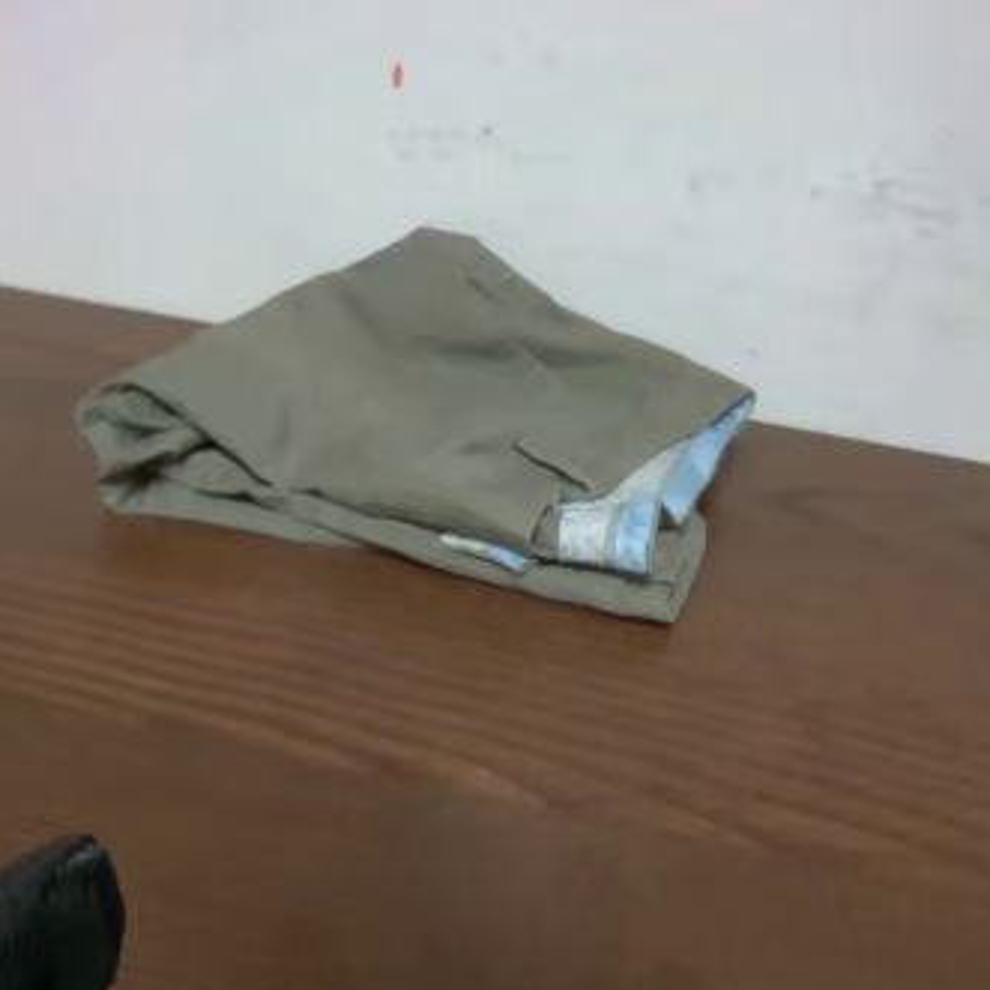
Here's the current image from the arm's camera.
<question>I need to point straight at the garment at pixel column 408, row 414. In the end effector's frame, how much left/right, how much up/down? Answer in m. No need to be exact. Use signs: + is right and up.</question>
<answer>(-0.08, -0.08)</answer>
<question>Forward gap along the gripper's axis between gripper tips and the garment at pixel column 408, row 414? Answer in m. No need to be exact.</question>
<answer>0.39</answer>
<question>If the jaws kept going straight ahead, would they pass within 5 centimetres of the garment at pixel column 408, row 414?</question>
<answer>no</answer>
